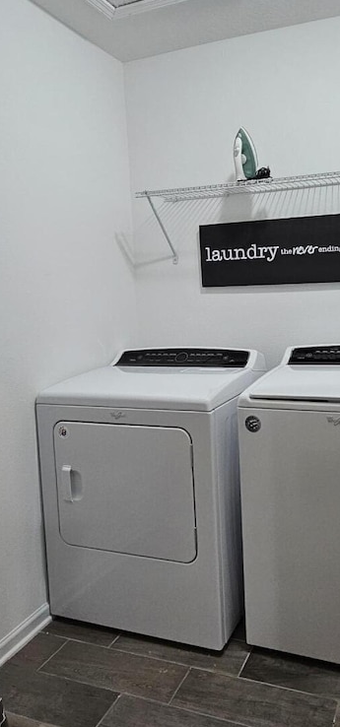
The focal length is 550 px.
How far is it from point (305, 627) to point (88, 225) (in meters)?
1.81

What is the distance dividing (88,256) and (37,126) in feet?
1.88

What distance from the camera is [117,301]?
270cm

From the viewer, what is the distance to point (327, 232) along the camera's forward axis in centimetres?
235

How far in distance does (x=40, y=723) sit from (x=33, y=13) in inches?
97.8

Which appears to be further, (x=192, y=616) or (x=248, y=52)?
(x=248, y=52)

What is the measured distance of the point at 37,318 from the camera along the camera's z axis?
220 centimetres

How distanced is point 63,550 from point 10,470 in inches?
15.6

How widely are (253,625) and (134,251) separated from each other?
1.77m

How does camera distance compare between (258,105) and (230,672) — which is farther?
(258,105)

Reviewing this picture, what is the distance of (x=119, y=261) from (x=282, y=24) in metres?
1.31

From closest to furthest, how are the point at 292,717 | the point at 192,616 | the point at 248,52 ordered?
the point at 292,717, the point at 192,616, the point at 248,52

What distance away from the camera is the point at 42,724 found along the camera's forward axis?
178cm

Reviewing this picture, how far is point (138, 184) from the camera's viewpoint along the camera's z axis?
2.76 meters

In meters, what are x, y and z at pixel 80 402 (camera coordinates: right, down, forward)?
(-0.32, 0.13, 2.09)

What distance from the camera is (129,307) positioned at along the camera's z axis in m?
2.81

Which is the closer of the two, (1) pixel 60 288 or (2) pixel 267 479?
(2) pixel 267 479

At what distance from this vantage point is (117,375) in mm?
2364

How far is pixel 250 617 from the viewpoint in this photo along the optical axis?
197 cm

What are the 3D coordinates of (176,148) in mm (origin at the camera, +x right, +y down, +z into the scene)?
(38, -1066, 2641)

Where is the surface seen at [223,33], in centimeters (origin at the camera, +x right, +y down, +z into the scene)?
(24, -152, 240)

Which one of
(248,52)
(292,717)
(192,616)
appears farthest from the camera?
(248,52)

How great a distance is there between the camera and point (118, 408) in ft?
6.56
